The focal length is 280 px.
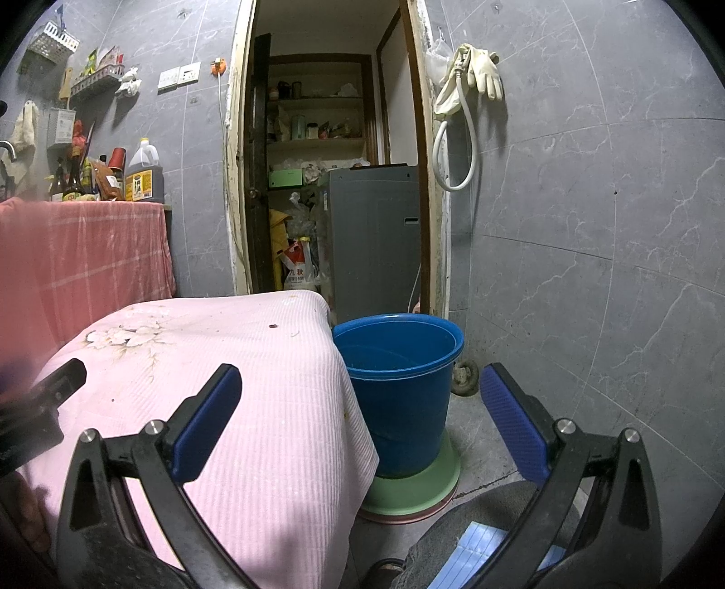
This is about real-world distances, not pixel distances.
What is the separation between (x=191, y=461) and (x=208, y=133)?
986 millimetres

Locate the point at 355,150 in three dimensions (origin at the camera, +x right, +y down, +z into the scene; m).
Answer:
(-0.017, -1.105, 2.053)

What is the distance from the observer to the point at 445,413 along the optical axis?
1.561ft

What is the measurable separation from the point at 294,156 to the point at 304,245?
75.9 centimetres

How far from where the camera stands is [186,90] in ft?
2.165

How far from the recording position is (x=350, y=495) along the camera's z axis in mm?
200

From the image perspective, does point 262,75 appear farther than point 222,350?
Yes

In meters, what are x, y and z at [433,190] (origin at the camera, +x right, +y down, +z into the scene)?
(0.278, -0.354, 0.948)

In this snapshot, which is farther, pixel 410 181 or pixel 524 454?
pixel 410 181

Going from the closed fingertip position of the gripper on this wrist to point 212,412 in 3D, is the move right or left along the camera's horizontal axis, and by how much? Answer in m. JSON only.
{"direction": "left", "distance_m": 0.050}

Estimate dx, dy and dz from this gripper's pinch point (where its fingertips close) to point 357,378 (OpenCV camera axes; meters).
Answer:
(0.000, 0.094, 0.258)

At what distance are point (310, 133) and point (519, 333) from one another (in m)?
2.020

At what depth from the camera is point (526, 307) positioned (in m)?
0.709

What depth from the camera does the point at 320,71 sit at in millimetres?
1828

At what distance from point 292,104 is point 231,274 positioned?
5.723ft

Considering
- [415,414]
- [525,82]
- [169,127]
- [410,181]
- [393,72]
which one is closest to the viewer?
[415,414]

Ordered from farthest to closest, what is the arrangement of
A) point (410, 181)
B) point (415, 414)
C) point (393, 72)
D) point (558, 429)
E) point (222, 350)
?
point (393, 72) > point (410, 181) > point (415, 414) > point (222, 350) > point (558, 429)

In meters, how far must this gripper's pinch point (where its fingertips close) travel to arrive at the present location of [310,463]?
0.103

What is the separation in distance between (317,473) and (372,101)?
7.728ft

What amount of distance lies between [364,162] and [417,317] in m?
1.779

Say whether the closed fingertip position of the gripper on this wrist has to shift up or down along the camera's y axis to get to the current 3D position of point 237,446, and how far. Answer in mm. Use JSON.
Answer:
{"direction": "down", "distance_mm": 73}

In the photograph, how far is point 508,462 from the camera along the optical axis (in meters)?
0.584

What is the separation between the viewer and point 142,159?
0.634 metres

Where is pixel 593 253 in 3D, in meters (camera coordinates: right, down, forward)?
(0.529, -0.075, 0.452)

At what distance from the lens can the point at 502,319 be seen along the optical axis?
0.828 m

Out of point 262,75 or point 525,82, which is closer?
point 525,82

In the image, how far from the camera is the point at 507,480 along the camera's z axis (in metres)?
0.524
